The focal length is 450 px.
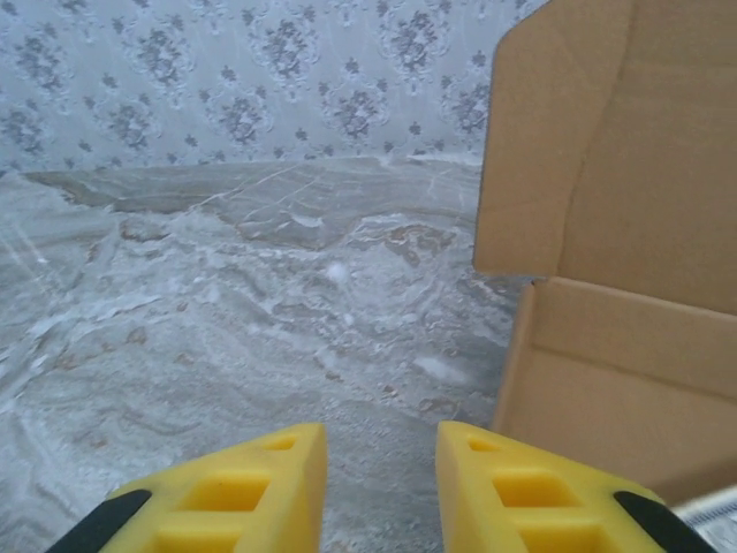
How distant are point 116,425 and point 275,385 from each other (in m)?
0.09

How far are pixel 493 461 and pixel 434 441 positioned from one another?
17.3cm

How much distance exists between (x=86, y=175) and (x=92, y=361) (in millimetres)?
258

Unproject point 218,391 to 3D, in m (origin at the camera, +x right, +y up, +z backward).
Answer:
(-0.092, -0.067, -0.266)

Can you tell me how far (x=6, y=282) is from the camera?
346mm

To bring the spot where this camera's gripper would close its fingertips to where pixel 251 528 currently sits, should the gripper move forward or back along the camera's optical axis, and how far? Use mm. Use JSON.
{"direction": "back", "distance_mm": 37}

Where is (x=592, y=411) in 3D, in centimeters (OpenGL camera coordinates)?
(11.6, -7.1, -23.8)

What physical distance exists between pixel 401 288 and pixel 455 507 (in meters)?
0.25

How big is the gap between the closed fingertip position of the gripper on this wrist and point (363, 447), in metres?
0.15

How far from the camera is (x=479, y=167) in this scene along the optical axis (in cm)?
42.5

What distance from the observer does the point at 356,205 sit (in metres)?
0.39

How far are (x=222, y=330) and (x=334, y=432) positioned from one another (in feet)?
0.36

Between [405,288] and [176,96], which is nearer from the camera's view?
[405,288]

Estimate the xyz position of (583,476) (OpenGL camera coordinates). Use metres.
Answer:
(0.031, -0.030, -0.067)

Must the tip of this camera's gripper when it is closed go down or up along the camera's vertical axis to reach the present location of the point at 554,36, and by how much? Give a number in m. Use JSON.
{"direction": "up", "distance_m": 0.114}

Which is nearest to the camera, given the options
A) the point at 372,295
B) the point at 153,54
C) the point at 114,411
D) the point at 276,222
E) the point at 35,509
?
the point at 35,509

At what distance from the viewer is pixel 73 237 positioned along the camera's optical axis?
384mm

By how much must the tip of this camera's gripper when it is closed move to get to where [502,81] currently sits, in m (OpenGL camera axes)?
(0.044, 0.104, -0.065)

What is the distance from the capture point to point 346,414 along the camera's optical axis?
25.0 cm

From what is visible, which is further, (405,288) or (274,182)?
(274,182)

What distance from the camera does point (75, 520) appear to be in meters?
0.22

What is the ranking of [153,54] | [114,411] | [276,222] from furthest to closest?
[153,54] → [276,222] → [114,411]

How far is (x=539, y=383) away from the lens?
25.2 centimetres

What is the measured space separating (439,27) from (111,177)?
1.145ft

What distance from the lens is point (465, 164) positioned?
0.43m

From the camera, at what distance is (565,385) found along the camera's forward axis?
0.819ft

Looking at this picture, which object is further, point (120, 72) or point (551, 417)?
point (120, 72)
